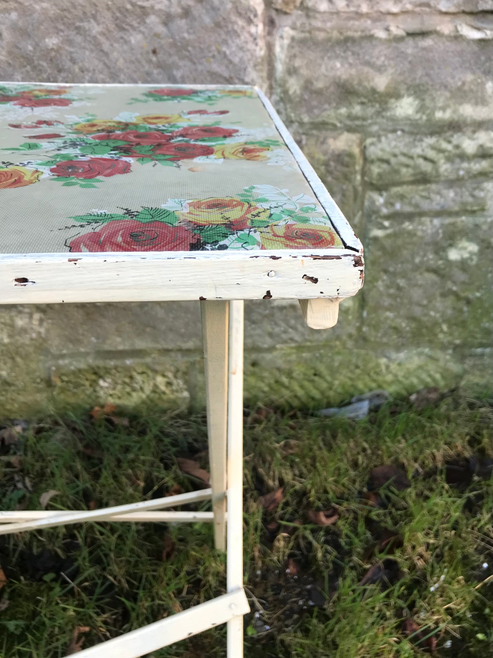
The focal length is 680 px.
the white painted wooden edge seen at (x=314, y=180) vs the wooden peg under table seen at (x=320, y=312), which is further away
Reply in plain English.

Comparing the wooden peg under table seen at (x=320, y=312) and the white painted wooden edge seen at (x=314, y=180), the more distant object is the white painted wooden edge.

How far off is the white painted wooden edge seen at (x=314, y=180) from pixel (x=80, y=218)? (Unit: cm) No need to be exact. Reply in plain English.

The segment joining pixel (x=80, y=218) and the white painted wooden edge seen at (x=314, y=180) has a length of 26 centimeters.

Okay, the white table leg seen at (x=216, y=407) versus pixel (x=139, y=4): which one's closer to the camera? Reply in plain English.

Comparing how far the white table leg seen at (x=216, y=407) and pixel (x=139, y=4) are from the camera, the nearer is the white table leg seen at (x=216, y=407).

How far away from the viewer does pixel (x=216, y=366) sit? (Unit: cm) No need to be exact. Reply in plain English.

Pixel (x=216, y=366) is at a depth of 90 centimeters.

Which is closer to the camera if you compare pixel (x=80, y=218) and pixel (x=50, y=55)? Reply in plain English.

Out of pixel (x=80, y=218) and pixel (x=50, y=55), closest to the camera is pixel (x=80, y=218).

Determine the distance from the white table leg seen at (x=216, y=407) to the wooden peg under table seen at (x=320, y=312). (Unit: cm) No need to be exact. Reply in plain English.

From the white table leg seen at (x=216, y=407) to the wooden peg under table seen at (x=320, y=312) it is 39 centimeters.

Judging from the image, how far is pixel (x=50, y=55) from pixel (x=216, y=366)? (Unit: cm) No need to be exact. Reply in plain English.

A string stretched from pixel (x=50, y=55) to pixel (x=216, y=366) would measure 79 centimeters.

